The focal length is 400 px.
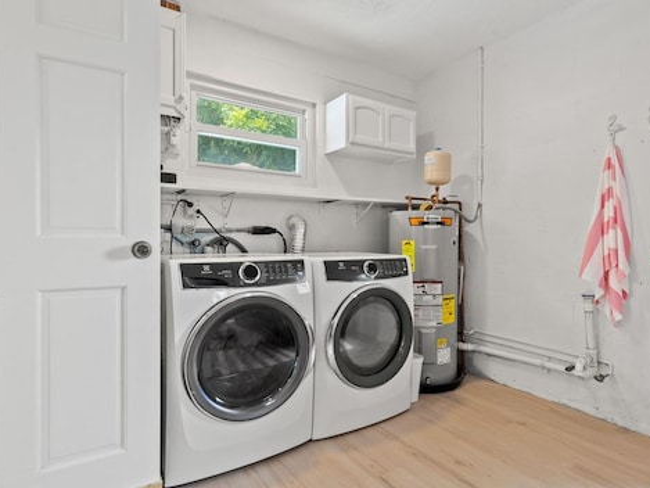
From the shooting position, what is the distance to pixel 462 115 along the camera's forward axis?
300 cm

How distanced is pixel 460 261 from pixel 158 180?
2.12 metres

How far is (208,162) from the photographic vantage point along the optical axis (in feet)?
8.82

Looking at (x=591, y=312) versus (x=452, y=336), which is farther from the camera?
(x=452, y=336)

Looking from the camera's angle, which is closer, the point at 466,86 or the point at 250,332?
the point at 250,332

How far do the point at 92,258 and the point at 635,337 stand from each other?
253 centimetres

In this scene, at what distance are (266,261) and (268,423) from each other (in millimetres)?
729

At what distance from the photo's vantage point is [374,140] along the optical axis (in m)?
2.90

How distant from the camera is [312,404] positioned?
1982 mm

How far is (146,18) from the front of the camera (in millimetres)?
1638

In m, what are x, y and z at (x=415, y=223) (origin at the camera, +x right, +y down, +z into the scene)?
(0.62, -0.13, 2.66)

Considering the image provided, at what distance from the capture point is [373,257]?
223 cm

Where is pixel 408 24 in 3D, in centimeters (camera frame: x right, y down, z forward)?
(55, -141, 257)

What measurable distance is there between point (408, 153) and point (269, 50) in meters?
1.21

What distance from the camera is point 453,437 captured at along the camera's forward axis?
6.48 feet

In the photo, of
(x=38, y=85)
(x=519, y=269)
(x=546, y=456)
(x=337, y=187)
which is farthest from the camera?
(x=337, y=187)

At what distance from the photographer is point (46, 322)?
4.87 feet

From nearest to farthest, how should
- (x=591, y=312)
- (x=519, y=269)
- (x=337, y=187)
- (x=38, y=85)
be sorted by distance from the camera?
1. (x=38, y=85)
2. (x=591, y=312)
3. (x=519, y=269)
4. (x=337, y=187)

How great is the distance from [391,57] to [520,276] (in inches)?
74.1

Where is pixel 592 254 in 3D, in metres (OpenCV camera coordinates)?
(1.48, 0.06, 2.05)

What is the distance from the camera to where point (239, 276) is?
5.91ft

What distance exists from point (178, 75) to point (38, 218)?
0.96 meters

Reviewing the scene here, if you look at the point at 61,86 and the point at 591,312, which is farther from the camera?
the point at 591,312
